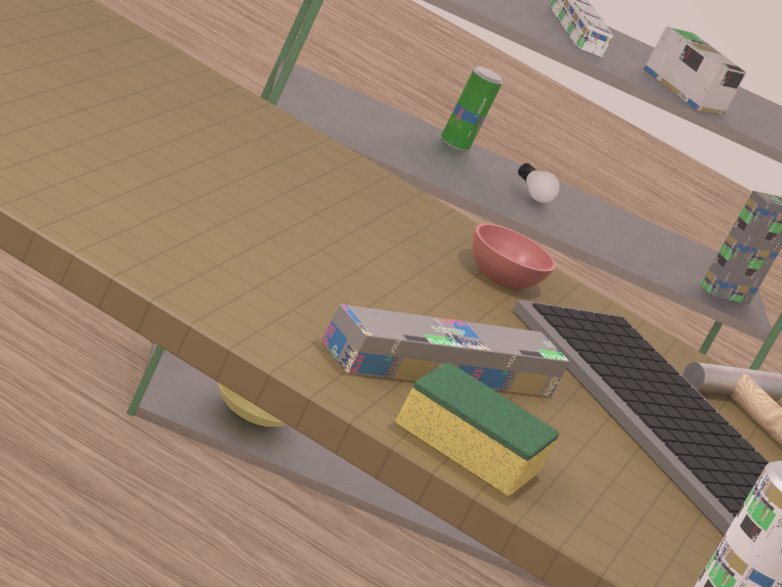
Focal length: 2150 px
Report the longest visible dimension of the sponge near (477,428).
A) 0.4 ft B) 0.2 ft
A)
